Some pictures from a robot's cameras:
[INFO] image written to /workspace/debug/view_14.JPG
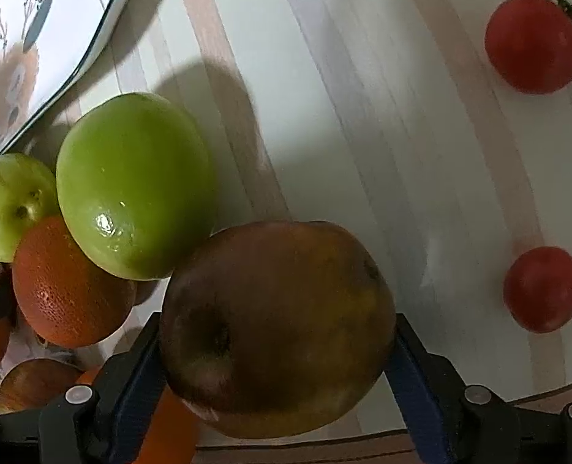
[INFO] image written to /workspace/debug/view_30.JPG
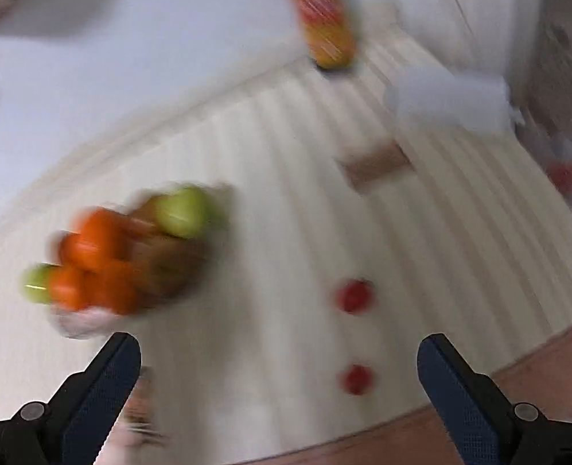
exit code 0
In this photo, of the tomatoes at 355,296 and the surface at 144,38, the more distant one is the surface at 144,38.
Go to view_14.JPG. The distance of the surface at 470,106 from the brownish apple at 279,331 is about 9 cm.
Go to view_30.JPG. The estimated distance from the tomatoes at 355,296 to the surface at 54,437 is 28 cm.
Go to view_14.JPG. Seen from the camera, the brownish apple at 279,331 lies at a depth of 8 cm.
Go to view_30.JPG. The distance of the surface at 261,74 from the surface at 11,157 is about 45 cm.
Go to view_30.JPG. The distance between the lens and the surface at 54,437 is 6 cm.
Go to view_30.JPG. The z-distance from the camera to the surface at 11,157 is 46 cm.
